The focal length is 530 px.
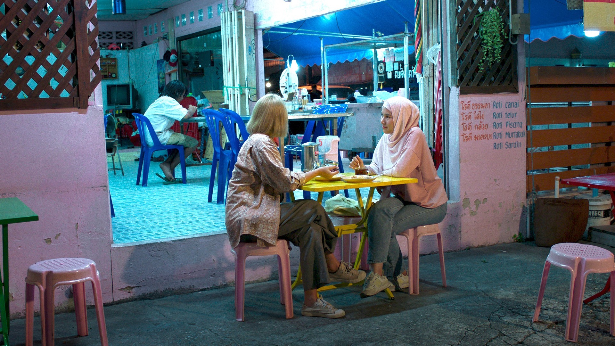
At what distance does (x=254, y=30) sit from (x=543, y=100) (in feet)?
16.0

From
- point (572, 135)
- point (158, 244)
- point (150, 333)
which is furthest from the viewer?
point (572, 135)

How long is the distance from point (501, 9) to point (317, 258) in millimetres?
2930

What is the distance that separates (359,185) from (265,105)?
71 centimetres

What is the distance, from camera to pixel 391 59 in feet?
32.8

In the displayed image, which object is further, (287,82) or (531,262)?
(287,82)

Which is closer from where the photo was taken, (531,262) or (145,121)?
(531,262)

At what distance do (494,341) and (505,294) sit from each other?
0.82 metres

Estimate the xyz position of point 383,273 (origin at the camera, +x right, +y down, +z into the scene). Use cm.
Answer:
(51, 67, 355)

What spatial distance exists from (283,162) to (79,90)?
1.31 meters

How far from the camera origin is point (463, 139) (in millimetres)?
4512

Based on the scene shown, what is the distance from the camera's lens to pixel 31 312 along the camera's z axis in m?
2.51

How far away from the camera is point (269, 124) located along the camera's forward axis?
9.99 feet

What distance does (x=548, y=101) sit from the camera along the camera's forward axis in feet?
16.3

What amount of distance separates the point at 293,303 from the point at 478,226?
6.84 feet

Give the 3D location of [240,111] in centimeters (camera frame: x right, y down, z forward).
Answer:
(-105, -97, 835)

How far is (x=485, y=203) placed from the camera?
184 inches

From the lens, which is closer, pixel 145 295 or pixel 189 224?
pixel 145 295

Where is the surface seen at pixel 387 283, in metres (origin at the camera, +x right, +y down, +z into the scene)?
(0.50, 0.70, 3.36)

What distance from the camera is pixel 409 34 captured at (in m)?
8.54

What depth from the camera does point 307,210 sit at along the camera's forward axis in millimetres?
3062

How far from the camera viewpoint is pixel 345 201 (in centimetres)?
363

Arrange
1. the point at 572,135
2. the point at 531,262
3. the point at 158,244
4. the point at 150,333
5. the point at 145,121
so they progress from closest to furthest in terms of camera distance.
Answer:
the point at 150,333, the point at 158,244, the point at 531,262, the point at 572,135, the point at 145,121
